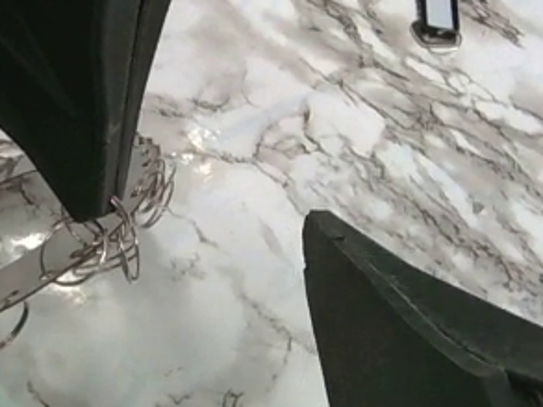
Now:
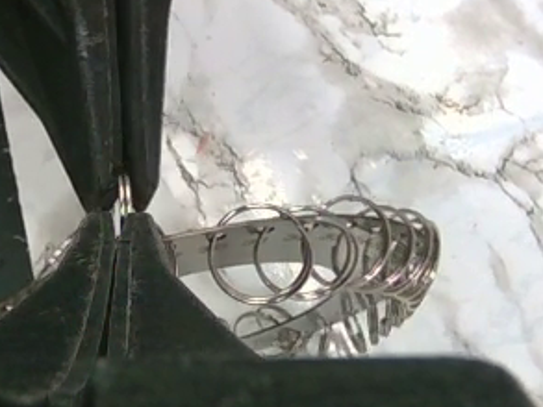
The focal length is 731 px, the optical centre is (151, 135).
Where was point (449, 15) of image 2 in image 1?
[191, 30]
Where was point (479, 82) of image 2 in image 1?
[225, 83]
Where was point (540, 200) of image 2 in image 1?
[291, 174]
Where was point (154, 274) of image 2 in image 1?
on the gripper
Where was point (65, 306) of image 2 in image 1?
on the gripper
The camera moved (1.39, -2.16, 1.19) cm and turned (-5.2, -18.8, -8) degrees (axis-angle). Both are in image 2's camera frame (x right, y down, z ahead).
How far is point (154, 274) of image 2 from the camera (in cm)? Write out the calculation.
In image 1: it moves with the camera, so can't triangulate
Depth ≈ 10.8 cm
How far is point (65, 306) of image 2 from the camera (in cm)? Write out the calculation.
In image 1: it moves with the camera, so can't triangulate
Depth ≈ 9.5 cm
